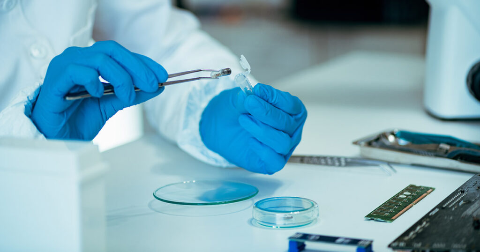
Q: What's the depth to the blue nitrile glove @ (86,77)? Tell me briefly.
A: 566 millimeters or so.
Q: Measure the metal tweezers @ (111,88) to the blue nitrile glove @ (86,77), straight line. Tell me briefly.
A: I'd say 42 millimeters.
Q: I need the actual distance from the ram memory module @ (399,203) to the glass petri dish @ (205,192), not the on-screen one. Tell me briefly.
A: About 157 millimeters apart.
Q: Which is at a greater distance from the camera, the glass petri dish @ (205,192) or the spot at (229,80)? Tell me briefly.
A: The spot at (229,80).
